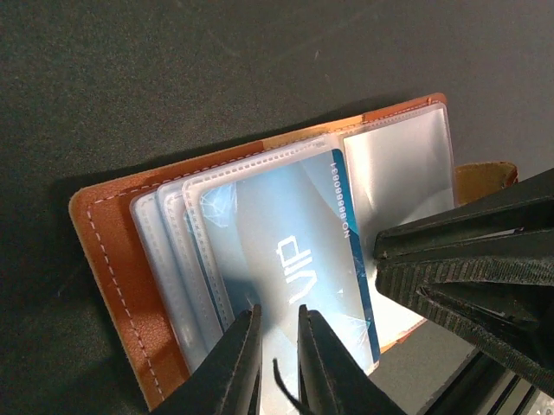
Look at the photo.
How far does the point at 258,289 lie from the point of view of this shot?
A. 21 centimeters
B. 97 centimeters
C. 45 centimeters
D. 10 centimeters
D. 10 centimeters
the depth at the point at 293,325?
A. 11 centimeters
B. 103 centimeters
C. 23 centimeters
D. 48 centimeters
A. 11 centimeters
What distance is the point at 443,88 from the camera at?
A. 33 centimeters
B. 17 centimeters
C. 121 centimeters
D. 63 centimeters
B. 17 centimeters
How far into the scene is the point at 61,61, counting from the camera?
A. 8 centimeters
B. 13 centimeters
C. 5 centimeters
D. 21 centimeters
A. 8 centimeters
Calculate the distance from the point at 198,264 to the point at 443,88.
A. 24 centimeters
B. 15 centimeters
B. 15 centimeters
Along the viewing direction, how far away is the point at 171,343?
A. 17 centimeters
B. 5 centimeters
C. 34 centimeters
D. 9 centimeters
D. 9 centimeters
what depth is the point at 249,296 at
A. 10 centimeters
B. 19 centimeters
A. 10 centimeters
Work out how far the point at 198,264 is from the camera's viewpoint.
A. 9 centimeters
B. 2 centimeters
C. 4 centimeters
A. 9 centimeters
